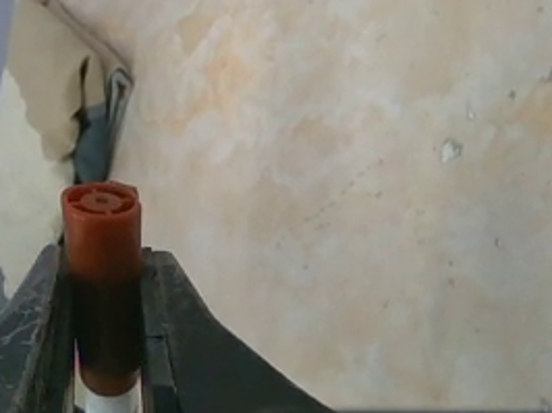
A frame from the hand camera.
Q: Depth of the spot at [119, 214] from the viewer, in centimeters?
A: Looks like 11.9 cm.
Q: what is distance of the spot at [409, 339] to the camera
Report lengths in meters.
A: Looks like 0.301 m.
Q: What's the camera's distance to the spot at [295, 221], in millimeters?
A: 359 mm, roughly.
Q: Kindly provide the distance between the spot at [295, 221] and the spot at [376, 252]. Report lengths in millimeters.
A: 51 mm or so.
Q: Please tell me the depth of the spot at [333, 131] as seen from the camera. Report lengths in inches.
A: 13.7 in, roughly.
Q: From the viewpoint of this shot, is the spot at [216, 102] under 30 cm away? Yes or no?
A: No
